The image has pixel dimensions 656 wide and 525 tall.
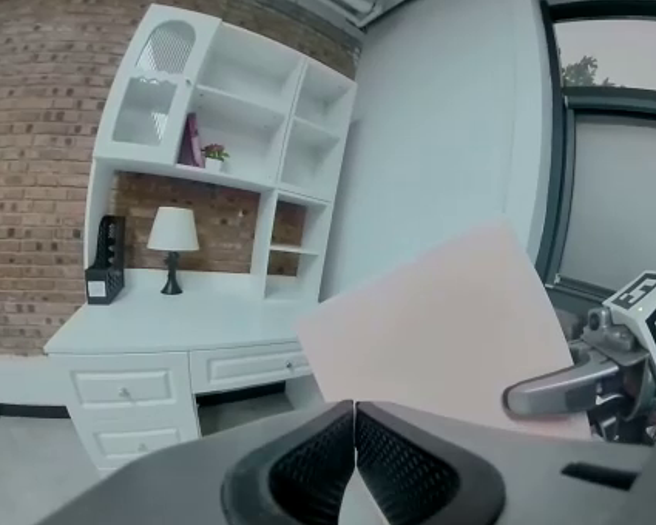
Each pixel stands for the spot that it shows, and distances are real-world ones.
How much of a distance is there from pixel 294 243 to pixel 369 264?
0.498 m

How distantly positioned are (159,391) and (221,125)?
3.650 ft

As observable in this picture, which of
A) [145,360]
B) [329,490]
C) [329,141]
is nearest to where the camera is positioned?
[329,490]

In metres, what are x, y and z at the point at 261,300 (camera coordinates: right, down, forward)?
(-0.302, 0.168, 1.031)

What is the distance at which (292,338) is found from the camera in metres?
0.718

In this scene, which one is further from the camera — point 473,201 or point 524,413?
point 473,201

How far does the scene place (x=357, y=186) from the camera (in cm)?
127.1

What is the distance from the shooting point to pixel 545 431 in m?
0.120

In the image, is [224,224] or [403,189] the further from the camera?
[224,224]

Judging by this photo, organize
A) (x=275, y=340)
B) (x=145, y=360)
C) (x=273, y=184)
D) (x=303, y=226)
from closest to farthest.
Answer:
(x=145, y=360) < (x=275, y=340) < (x=273, y=184) < (x=303, y=226)

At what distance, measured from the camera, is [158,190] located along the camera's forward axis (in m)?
0.974

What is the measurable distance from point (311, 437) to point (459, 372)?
15.6 centimetres

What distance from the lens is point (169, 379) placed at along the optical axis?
528 mm

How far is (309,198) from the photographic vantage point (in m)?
1.064

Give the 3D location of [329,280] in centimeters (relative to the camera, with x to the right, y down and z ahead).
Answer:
(0.9, 10.6, 139.1)

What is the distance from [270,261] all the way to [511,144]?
124.9 centimetres

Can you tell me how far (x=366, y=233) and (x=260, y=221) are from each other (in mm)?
530

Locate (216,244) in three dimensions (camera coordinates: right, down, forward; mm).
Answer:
(-576, -100, 1168)

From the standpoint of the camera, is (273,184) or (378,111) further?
(378,111)

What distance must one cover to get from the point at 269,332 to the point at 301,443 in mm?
709

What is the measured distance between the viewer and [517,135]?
576mm

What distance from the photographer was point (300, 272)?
131.1cm

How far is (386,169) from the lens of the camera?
1108mm
